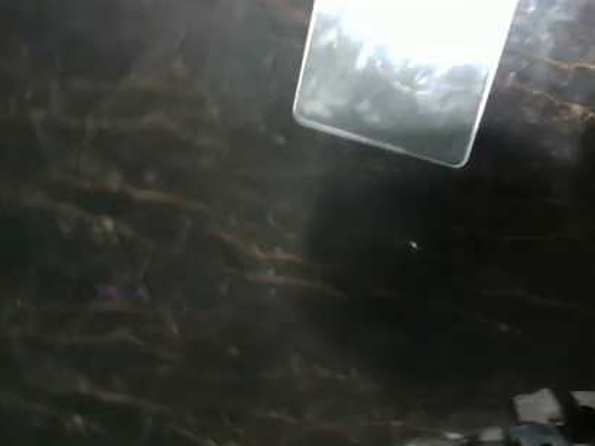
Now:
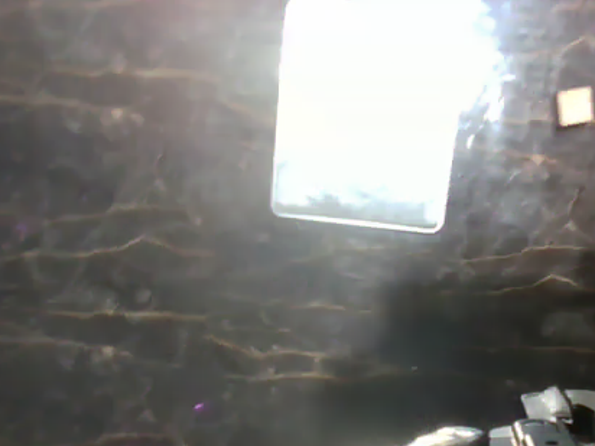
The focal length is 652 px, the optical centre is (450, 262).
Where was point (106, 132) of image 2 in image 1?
out of view
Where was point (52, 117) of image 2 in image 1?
out of view
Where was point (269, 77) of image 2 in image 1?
out of view
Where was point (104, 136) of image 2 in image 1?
out of view
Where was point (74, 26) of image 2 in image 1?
out of view
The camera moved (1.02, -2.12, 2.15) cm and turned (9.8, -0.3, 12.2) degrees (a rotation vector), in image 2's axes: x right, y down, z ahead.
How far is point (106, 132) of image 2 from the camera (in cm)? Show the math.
Same point in image 1: out of view, so can't triangulate
Depth by eye ≈ 36.0 cm
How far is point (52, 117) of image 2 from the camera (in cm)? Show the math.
Same point in image 1: out of view, so can't triangulate
Depth by eye ≈ 35.8 cm
